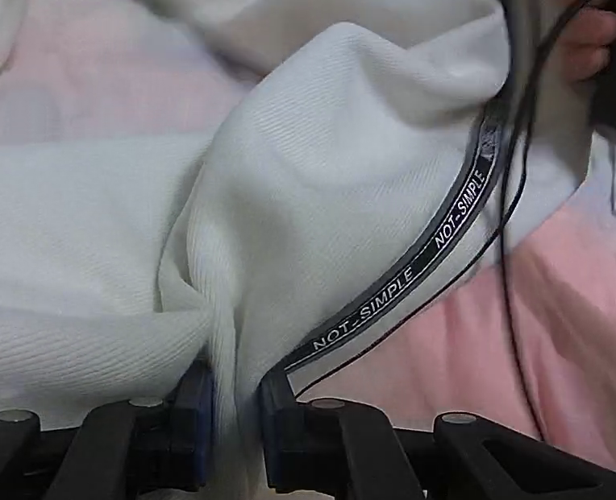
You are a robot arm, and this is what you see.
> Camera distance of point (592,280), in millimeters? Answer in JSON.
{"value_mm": 412}
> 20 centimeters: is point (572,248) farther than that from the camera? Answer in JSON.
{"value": true}
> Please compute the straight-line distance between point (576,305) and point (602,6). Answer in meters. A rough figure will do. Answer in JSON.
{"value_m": 0.22}
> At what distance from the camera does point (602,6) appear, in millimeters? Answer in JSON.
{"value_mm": 215}
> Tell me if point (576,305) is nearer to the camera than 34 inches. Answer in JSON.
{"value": true}
